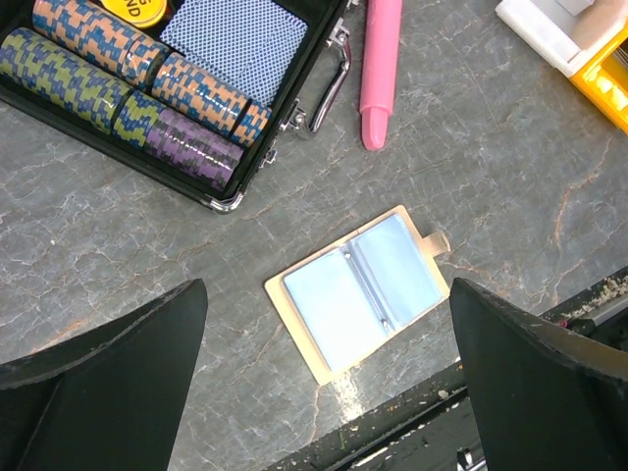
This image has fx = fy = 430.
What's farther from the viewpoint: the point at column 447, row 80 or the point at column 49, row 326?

point at column 447, row 80

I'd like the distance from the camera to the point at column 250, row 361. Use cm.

35.8

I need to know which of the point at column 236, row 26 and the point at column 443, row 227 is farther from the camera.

point at column 443, row 227

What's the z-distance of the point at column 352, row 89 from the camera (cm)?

42.3

